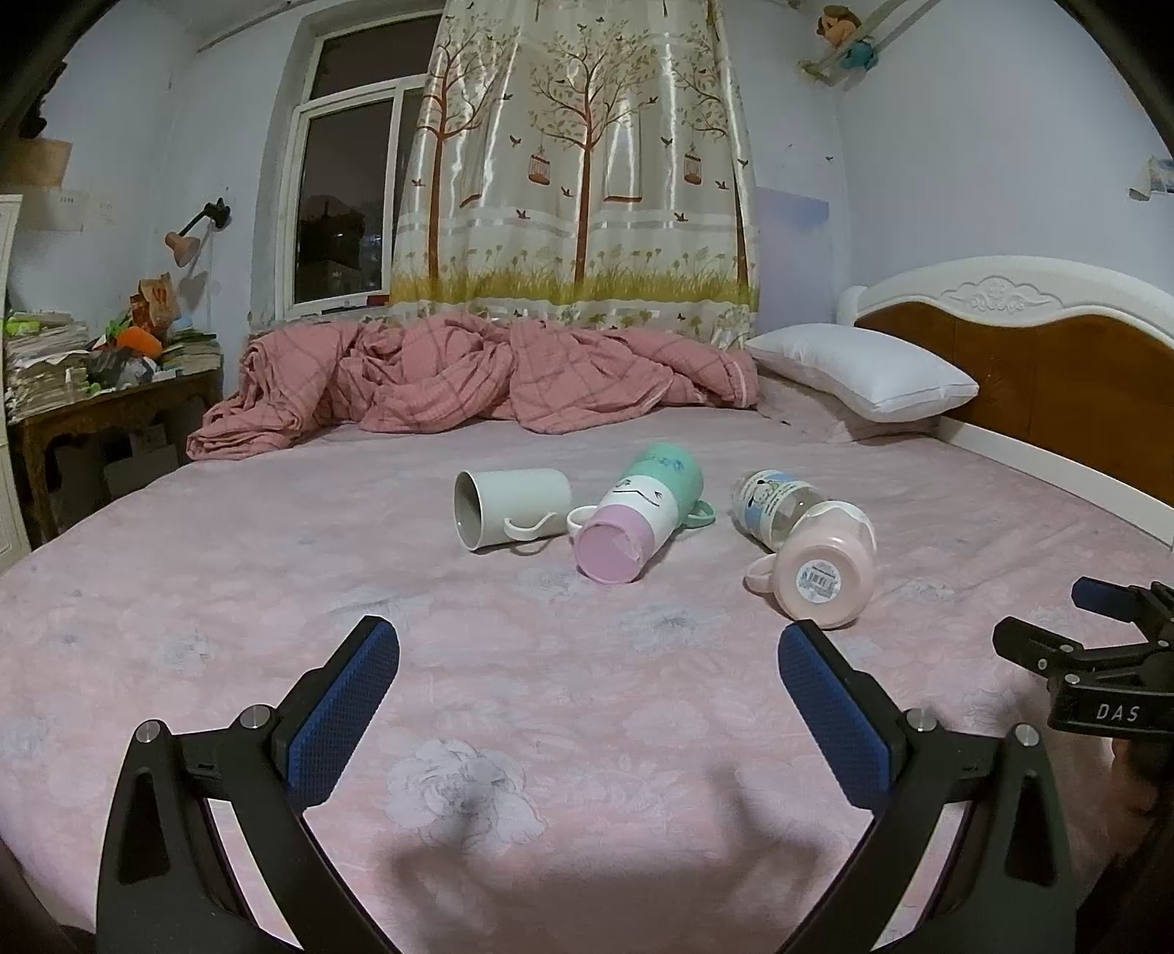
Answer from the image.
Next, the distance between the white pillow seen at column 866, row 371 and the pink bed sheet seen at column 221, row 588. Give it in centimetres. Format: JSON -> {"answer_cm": 118.3}
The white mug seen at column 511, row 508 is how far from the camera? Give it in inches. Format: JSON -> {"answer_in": 17.4}
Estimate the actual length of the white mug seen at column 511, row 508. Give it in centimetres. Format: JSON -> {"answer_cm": 13.1}
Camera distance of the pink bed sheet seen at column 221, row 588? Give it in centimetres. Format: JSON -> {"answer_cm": 33.4}
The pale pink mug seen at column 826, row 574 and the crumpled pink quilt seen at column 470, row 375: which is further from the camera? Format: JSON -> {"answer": "crumpled pink quilt"}
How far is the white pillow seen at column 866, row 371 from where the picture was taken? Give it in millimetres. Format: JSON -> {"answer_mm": 849}
